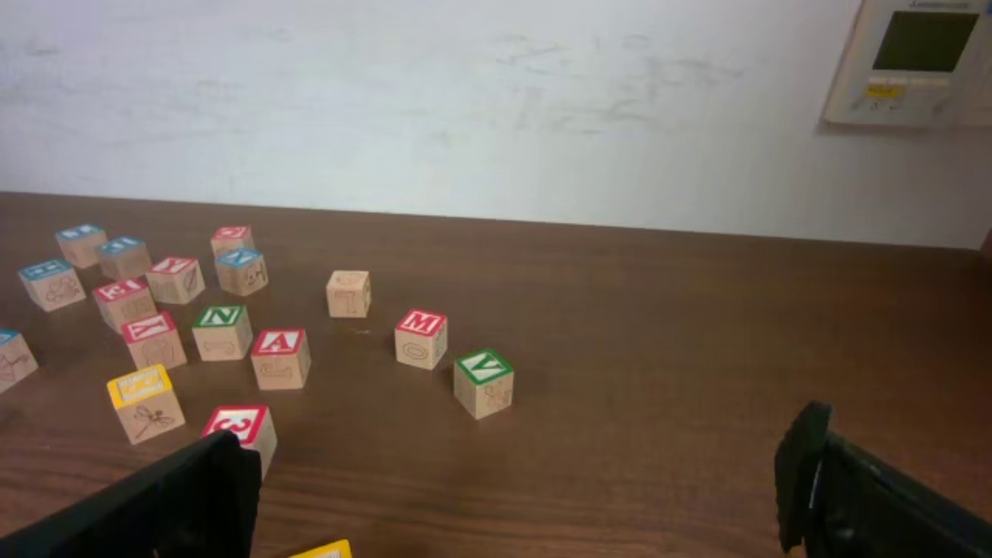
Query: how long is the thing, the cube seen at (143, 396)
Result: 42 mm
